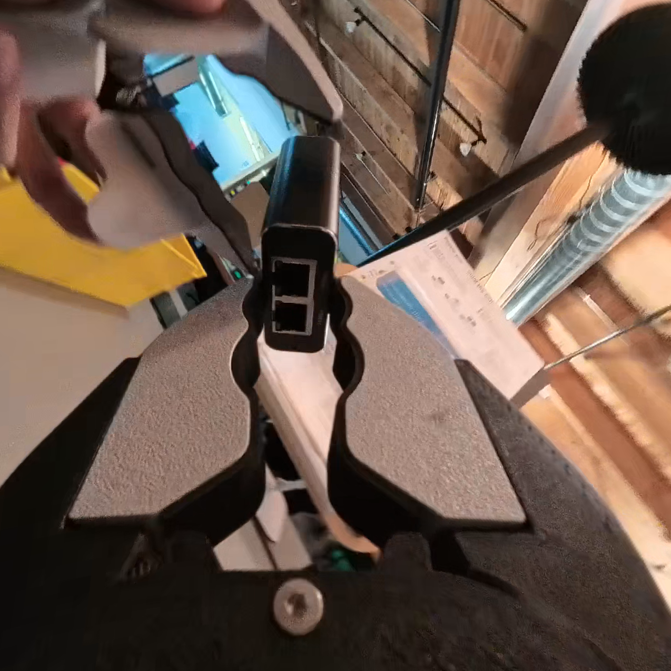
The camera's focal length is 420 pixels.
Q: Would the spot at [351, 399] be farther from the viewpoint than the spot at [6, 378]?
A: nope
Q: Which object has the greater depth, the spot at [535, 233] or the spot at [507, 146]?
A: spot at [507, 146]
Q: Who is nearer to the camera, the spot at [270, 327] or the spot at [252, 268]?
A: spot at [270, 327]
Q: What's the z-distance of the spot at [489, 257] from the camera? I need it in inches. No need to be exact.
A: 174
